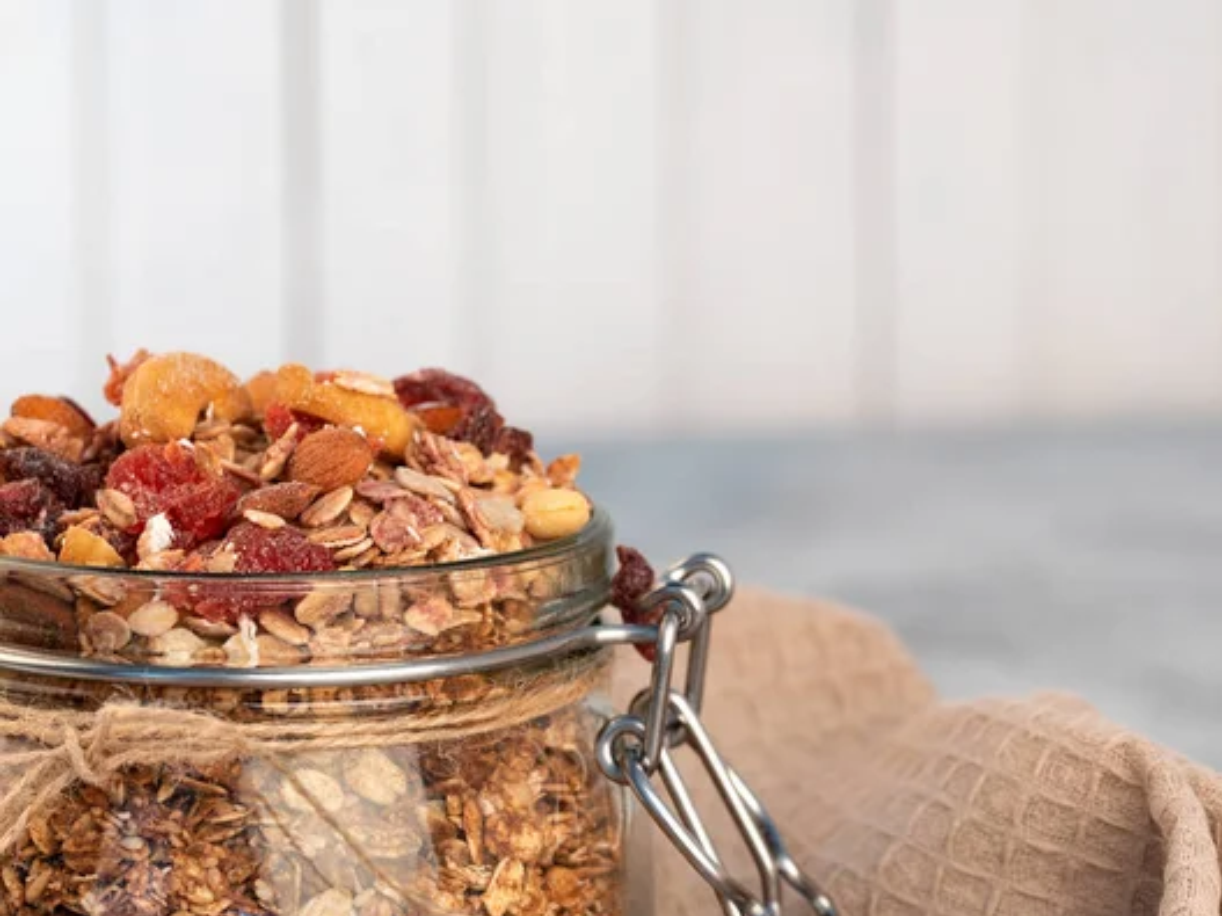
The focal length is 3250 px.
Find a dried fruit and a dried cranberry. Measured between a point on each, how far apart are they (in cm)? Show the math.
Dried fruit: at (177, 397), depth ≈ 52.8 cm
Dried cranberry: at (256, 562), depth ≈ 49.2 cm
Offset across the image ≈ 3.3 cm
Depth offset = 52.8 − 49.2 = 3.6 cm
Total distance = √(offset across the image² + depth offset²) = √(3.3² + 3.6²) = 4.9 cm
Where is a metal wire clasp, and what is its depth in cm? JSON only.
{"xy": [668, 787], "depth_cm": 53.1}
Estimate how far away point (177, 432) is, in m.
0.526
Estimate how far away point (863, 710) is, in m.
0.663
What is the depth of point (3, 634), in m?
0.495
